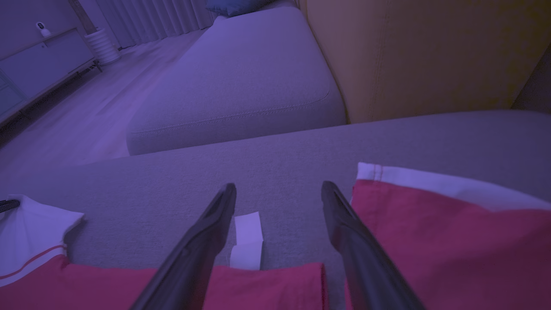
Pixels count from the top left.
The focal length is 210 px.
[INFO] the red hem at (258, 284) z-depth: 17 cm.
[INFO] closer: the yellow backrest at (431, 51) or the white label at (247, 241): The white label.
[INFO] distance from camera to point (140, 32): 310 cm.
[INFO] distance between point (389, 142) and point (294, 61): 41 cm.
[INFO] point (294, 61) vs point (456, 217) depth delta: 44 cm.
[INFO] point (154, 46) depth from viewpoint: 285 cm.
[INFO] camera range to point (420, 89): 36 cm.
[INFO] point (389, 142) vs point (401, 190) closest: Point (401, 190).
